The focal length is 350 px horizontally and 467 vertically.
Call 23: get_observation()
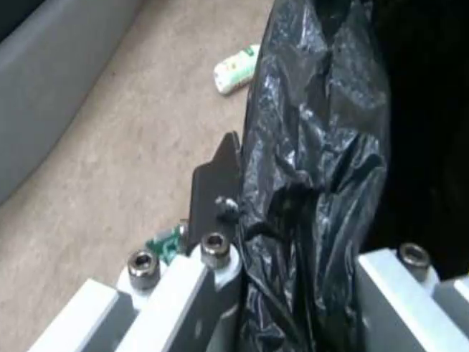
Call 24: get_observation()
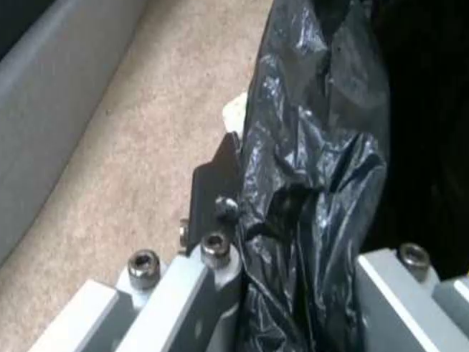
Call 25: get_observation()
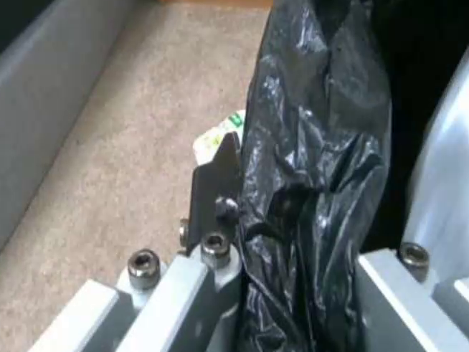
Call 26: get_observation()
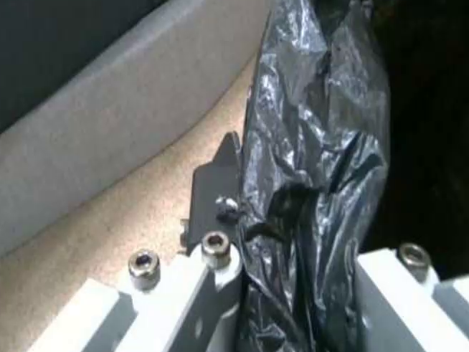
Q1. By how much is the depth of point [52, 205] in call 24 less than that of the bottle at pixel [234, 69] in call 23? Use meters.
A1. 0.110 metres

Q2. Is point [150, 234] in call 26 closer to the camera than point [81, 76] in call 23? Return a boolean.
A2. True

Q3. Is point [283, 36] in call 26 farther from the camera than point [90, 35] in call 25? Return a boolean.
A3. False

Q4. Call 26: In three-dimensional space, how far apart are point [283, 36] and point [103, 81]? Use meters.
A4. About 0.448 metres

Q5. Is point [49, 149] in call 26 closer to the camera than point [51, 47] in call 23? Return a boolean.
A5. True

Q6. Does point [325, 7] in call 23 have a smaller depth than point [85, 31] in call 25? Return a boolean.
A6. True

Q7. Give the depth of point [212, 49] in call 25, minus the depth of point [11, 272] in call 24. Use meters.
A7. 0.253 metres

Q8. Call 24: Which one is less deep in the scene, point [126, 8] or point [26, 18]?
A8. Point [26, 18]

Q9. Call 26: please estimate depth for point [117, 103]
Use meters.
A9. About 0.536 metres

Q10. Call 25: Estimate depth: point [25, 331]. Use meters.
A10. About 0.468 metres

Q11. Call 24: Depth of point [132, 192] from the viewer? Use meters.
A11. About 0.563 metres

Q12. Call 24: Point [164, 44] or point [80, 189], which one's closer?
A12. Point [80, 189]

